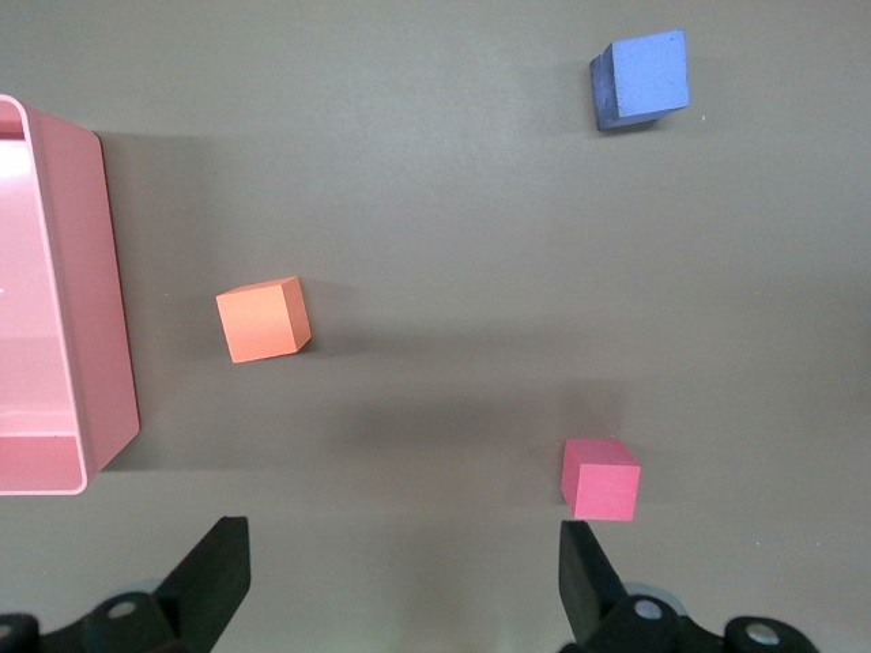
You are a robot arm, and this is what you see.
Relative to my gripper, is the block at [640, 74] on the left or the right? -> right
how far forward must the claw go to be level with the block at [640, 74]
Answer in centimeters. -> 28.0
